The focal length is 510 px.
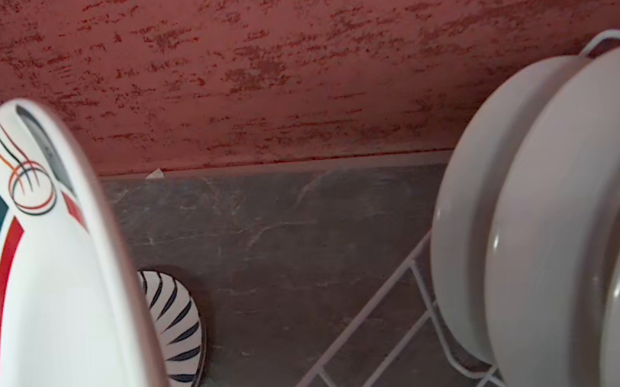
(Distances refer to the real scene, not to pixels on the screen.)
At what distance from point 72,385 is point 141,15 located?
43.0cm

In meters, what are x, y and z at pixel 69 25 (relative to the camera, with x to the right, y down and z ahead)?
(-0.259, -0.171, 0.528)

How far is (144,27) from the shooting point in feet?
1.68

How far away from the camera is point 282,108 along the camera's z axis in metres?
0.56

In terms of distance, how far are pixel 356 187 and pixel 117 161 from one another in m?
0.35

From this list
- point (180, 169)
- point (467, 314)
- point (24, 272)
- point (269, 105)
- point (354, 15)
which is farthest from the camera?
point (180, 169)

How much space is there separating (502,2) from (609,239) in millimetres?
221

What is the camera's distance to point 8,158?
0.14 meters

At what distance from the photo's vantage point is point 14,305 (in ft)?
0.56

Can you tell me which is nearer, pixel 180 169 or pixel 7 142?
pixel 7 142

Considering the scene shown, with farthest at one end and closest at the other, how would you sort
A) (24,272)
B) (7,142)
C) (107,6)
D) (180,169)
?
(180,169)
(107,6)
(24,272)
(7,142)

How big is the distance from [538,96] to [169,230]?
1.333ft

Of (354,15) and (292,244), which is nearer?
(354,15)

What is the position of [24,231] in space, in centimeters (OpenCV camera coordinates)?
(-9.6, 1.1, 15.7)

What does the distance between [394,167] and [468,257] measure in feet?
0.80

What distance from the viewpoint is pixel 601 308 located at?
277 mm

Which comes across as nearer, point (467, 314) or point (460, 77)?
point (467, 314)

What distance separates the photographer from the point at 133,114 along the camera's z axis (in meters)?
0.62

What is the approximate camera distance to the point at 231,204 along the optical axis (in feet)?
1.92

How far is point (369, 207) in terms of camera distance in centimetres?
52.5

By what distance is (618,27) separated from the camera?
440 mm

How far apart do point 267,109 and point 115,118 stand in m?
0.21

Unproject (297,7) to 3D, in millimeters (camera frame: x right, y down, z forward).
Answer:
(-16, -147, 466)
